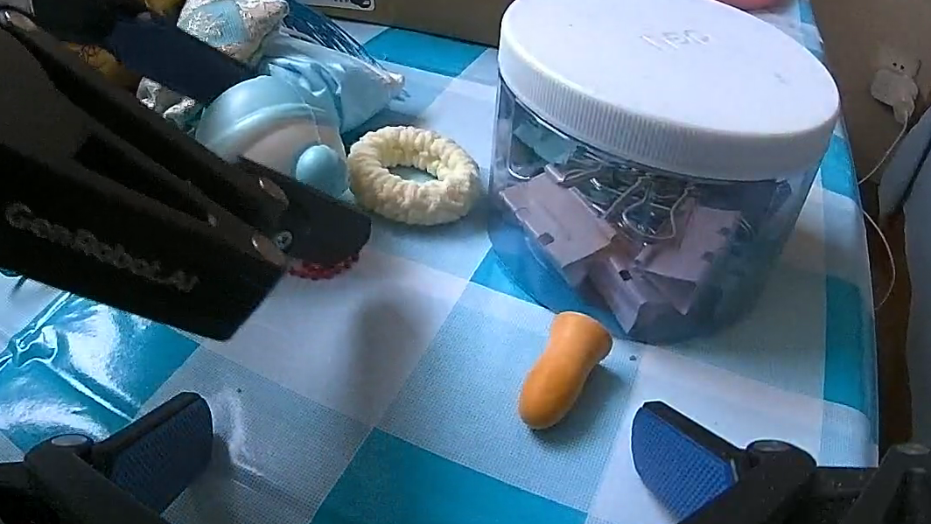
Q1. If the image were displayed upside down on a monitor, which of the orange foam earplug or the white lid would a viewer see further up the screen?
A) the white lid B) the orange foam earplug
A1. B

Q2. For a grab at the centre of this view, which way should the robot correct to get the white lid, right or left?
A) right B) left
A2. A

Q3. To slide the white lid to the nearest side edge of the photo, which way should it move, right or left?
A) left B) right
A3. B

